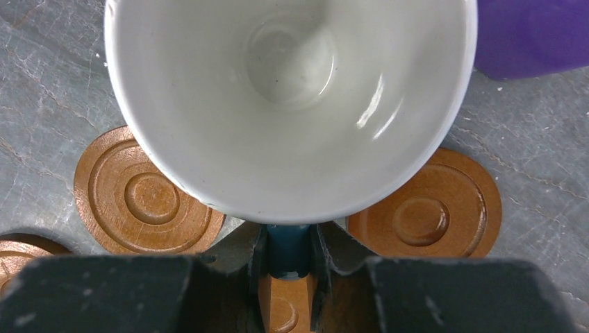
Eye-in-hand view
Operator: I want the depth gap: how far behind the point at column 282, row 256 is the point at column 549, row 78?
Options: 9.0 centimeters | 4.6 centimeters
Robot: 9.0 centimeters
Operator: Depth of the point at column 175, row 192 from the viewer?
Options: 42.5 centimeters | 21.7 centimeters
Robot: 21.7 centimeters
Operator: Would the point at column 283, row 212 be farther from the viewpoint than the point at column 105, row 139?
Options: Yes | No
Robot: No
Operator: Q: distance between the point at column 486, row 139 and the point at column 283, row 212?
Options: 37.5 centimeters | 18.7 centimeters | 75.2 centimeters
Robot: 18.7 centimeters
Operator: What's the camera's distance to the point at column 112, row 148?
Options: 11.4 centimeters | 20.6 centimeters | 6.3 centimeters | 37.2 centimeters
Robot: 20.6 centimeters
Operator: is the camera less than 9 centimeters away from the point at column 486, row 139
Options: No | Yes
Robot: No
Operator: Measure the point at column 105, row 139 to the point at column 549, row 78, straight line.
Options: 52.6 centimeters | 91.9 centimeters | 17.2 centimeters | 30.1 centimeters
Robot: 30.1 centimeters
